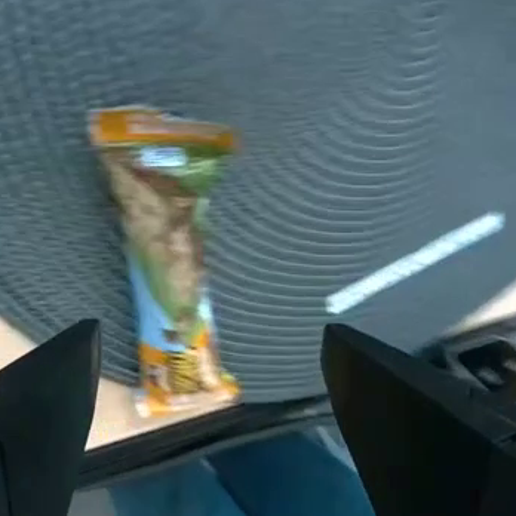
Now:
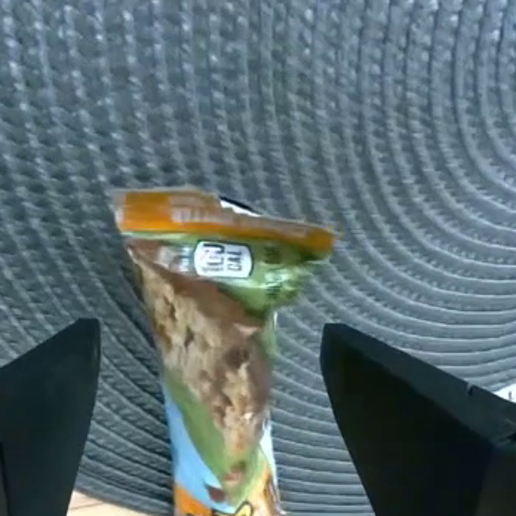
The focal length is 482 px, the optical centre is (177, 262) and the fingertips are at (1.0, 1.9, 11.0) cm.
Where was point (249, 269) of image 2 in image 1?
[182, 161]
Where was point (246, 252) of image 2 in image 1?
[180, 151]
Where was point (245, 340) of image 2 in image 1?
[183, 210]
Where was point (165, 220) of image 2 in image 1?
[124, 132]
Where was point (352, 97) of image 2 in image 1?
[247, 50]
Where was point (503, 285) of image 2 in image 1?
[364, 189]
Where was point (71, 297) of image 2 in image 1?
[61, 197]
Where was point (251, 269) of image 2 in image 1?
[183, 161]
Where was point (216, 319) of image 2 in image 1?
[162, 196]
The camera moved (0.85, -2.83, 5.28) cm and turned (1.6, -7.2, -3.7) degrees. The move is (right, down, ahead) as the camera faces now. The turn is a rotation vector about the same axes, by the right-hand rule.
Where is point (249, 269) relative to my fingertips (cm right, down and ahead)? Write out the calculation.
Match in image 1: (182, 161)
Lens distortion: small
With the camera's turn undone = (182, 161) rotated by (-1.6, 7.2, 3.7) degrees = (249, 177)
Parallax in y = 177 - 269 = -92 px
Pixels from centre = 177 - 262 = -85 px
Depth = (focal length * move down - pixels from centre * move ahead) / parallax = (482 * (-2.83) - (-85) * 5.28) / (-92) = (-1364.06 - (-448.8)) / (-92) = -915.26 / (-92) = 9.9 cm
Right of the camera = (x - centre x) * depth / focal length = (249 - 177) * 9.9 / 482 = 1.5 cm
Down from the camera = (y - centre y) * depth / focal length = (269 - 262) * 9.9 / 482 = 0.1 cm
From the fingertips = (right, down, depth) - fingertips = (1.5, 0.1, 9.9) - (1.0, 1.9, 11.0) = (0.5, -1.8, -1.1) cm
If I closed now, would that point be between the fingertips? no
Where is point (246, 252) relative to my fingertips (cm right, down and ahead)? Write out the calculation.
Match in image 1: (180, 151)
Lens distortion: small
With the camera's turn undone = (180, 151) rotated by (-1.6, 7.2, 3.7) degrees = (247, 166)
Parallax in y = 166 - 252 = -86 px
Pixels from centre = 166 - 262 = -96 px
Depth = (focal length * move down - pixels from centre * move ahead) / parallax = (482 * (-2.83) - (-96) * 5.28) / (-86) = (-1364.06 - (-506.88)) / (-86) = -857.18 / (-86) = 10.0 cm
Right of the camera = (x - centre x) * depth / focal length = (246 - 177) * 10.0 / 482 = 1.4 cm
Down from the camera = (y - centre y) * depth / focal length = (252 - 262) * 10.0 / 482 = -0.2 cm
From the fingertips = (right, down, depth) - fingertips = (1.4, -0.2, 10.0) - (1.0, 1.9, 11.0) = (0.4, -2.1, -1.0) cm
If I closed now, would that point be between the fingertips? no
